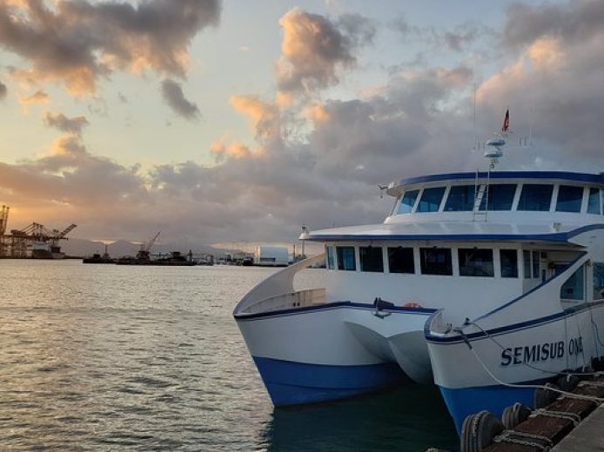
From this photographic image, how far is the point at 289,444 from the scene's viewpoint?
12.5m

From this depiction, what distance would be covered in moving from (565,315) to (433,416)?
4.41 metres

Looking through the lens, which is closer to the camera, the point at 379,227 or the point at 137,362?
the point at 379,227

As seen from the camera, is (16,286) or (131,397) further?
(16,286)

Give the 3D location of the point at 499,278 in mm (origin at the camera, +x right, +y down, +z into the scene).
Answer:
(4849, 1293, 13301)

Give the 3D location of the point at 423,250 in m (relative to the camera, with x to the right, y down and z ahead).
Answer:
(3.14, 0.65, 14.03)

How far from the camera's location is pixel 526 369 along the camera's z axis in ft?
39.8

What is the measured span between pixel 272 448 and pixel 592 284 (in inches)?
366

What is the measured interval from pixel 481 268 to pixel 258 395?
27.0 feet

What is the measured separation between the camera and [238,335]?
3059 cm

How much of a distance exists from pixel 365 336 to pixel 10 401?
10.6m

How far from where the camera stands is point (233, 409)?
1555 cm

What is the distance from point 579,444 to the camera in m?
8.30

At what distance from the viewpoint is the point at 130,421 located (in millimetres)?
14152

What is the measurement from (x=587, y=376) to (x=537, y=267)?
120 inches

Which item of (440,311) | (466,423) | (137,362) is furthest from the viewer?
(137,362)

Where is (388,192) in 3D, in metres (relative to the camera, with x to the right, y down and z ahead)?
(3.03, -1.17, 18.93)

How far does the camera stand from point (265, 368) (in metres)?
13.9

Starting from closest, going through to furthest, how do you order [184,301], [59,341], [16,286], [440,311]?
[440,311], [59,341], [184,301], [16,286]

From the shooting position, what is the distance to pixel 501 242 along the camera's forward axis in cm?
1292

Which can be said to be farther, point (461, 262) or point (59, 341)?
point (59, 341)

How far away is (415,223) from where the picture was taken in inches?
602

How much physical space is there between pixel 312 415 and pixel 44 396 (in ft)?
28.0
